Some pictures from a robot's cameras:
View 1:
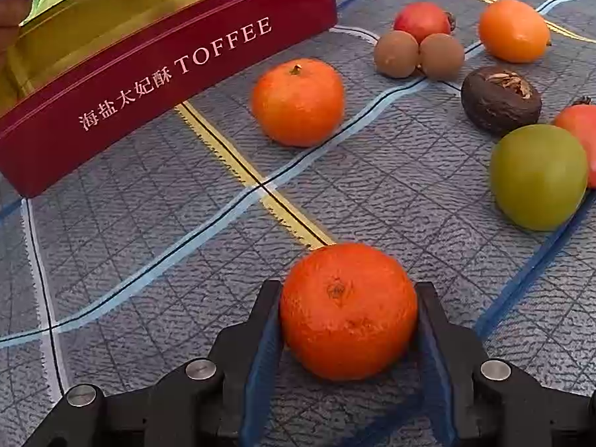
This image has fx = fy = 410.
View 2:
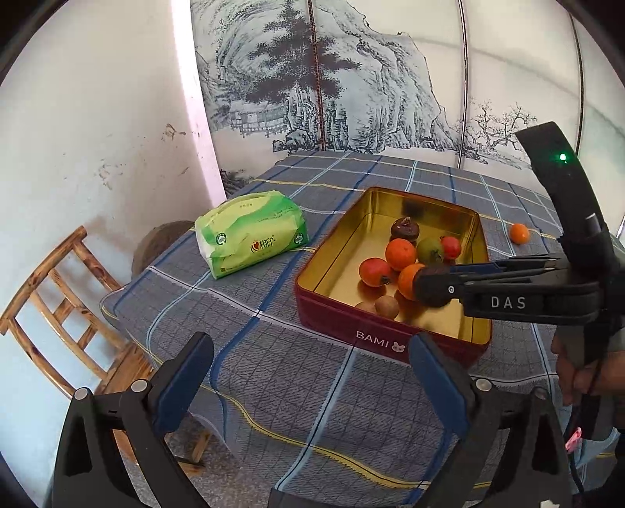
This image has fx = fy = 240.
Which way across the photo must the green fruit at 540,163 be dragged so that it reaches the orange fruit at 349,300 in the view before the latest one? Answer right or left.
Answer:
Left
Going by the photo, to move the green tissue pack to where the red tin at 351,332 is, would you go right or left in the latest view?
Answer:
Right
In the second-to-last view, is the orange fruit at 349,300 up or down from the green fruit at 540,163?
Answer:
Down
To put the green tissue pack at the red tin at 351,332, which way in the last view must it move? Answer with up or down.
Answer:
Down
